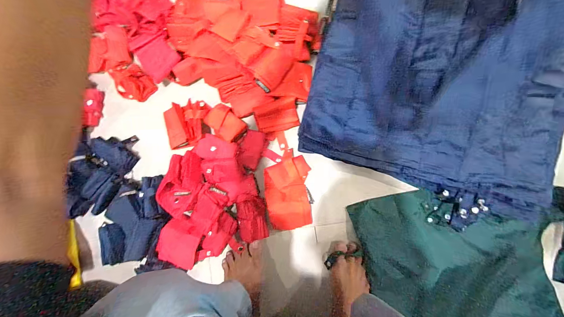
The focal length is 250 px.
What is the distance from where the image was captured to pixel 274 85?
1.923ft

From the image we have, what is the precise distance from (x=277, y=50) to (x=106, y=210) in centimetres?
56.0

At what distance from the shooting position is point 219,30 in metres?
0.561

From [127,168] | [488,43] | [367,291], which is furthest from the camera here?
[127,168]

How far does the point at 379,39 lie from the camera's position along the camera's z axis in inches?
20.91

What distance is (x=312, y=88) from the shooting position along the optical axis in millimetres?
566

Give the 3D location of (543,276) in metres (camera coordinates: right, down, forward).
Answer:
(0.576, 0.260, 0.542)

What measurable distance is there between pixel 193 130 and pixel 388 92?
18.05 inches

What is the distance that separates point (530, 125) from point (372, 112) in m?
0.299

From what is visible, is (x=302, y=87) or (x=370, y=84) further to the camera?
(x=302, y=87)

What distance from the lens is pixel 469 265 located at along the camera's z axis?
0.551m

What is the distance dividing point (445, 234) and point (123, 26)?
94.8 cm

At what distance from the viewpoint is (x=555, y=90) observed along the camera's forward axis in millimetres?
461

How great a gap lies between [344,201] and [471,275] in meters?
0.319

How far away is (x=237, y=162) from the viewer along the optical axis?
1.932 feet

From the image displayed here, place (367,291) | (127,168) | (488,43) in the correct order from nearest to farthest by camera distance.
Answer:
(488,43) < (367,291) < (127,168)

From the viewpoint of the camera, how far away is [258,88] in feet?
1.965

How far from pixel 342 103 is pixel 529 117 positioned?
1.173 ft

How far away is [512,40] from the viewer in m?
0.439

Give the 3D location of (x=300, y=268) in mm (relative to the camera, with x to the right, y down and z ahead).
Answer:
(43, 261, 581)

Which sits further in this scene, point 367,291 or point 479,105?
point 367,291

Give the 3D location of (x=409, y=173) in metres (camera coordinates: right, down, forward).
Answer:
(0.279, 0.034, 0.537)

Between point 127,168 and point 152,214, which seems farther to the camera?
point 127,168
